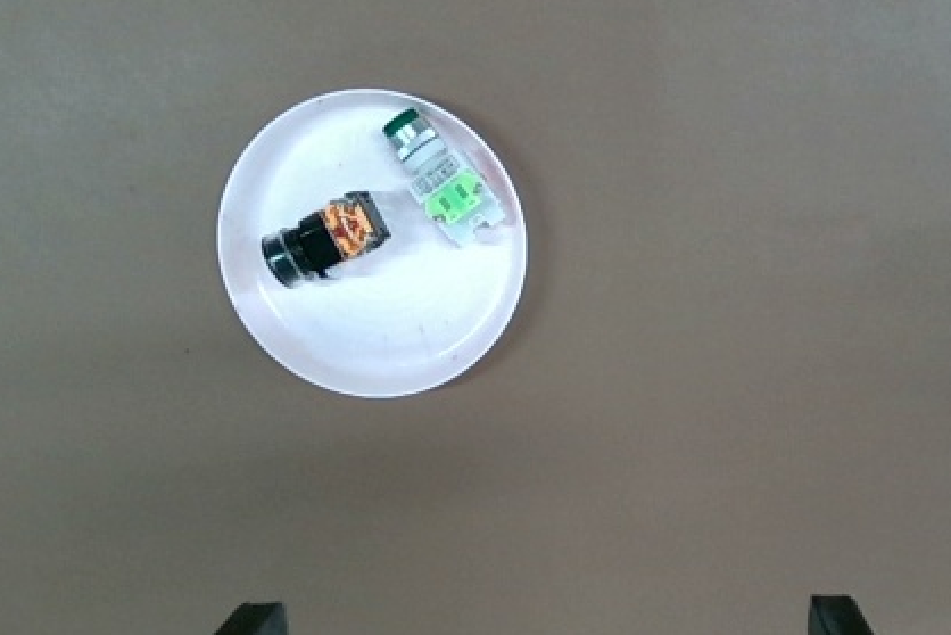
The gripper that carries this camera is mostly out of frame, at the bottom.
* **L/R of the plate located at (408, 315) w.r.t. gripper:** left
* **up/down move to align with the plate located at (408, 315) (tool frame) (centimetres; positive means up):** 1.0
